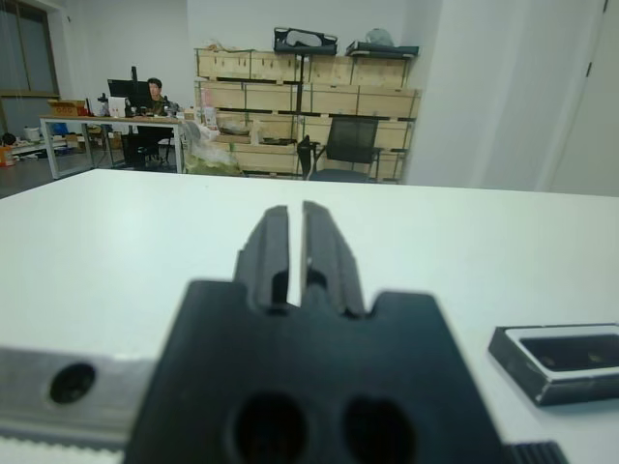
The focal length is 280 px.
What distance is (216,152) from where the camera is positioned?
9.790 ft

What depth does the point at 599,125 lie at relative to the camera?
2219 mm

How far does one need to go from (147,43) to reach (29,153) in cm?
223.8

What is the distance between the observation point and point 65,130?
384.1 cm

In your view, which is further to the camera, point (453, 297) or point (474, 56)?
point (474, 56)

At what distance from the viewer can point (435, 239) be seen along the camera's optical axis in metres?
0.416

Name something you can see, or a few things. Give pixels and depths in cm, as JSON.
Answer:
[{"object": "person", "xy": [153, 91], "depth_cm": 354.8}]

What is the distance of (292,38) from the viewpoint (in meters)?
3.120

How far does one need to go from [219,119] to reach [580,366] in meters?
3.615

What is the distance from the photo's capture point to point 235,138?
3.187m

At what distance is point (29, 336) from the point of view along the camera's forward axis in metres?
0.207

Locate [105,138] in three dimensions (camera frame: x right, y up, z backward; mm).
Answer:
(-2490, 1255, -3735)

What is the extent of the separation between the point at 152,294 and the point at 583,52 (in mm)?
3750

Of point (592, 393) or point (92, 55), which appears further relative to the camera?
point (92, 55)

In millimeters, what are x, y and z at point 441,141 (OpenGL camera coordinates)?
(1470, 929, -2861)

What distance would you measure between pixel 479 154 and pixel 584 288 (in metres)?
3.057

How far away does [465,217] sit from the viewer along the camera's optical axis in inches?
20.57

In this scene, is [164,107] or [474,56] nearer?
[474,56]
